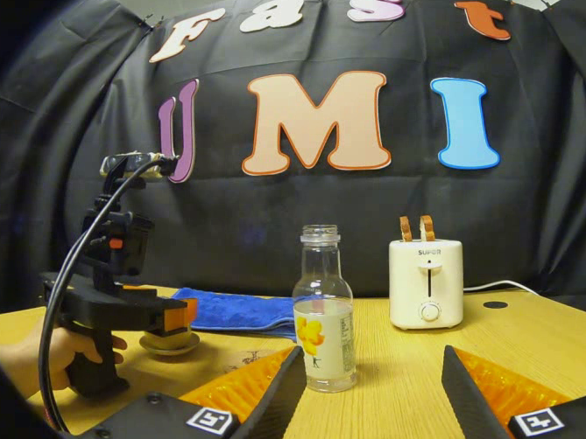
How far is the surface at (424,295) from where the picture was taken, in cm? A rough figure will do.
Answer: 40 cm.
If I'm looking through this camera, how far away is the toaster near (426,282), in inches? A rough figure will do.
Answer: 16 in.
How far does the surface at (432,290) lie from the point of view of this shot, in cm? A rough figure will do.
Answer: 39 cm.
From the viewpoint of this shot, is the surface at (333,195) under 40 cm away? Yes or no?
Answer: No.
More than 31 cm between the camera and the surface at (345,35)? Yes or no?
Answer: Yes.
